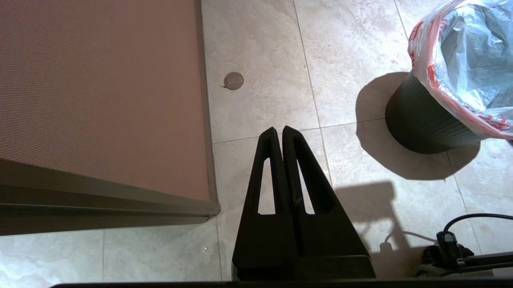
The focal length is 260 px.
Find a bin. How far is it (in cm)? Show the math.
Position in the image: (420, 120)
Edges: (392, 95), (449, 149)
Apparent span = sqrt((449 - 392)^2 + (149 - 95)^2) = 79 px
Real span ≈ 17.9 cm
Distance from the camera = focal length * real span / apparent span = 260 * 17.9 / 79 = 58.9 cm
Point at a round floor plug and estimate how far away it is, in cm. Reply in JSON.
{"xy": [234, 81], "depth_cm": 78.2}
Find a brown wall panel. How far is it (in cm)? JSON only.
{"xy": [100, 88], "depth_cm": 24.1}
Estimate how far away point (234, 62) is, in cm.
80.2
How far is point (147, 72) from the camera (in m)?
0.355
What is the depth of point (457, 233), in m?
0.617
